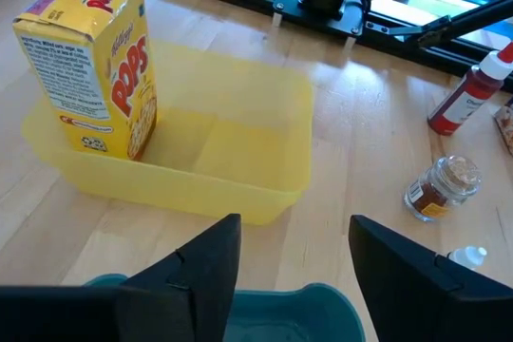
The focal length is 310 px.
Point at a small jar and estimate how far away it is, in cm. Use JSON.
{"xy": [447, 183], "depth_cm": 25.1}
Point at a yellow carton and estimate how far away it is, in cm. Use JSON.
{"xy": [83, 36], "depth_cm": 15.6}
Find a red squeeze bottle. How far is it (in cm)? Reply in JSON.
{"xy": [484, 79], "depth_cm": 30.4}
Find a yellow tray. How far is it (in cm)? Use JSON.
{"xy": [223, 165], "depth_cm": 28.0}
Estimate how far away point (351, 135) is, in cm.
33.4
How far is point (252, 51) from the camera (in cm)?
38.5
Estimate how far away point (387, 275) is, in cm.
7.8
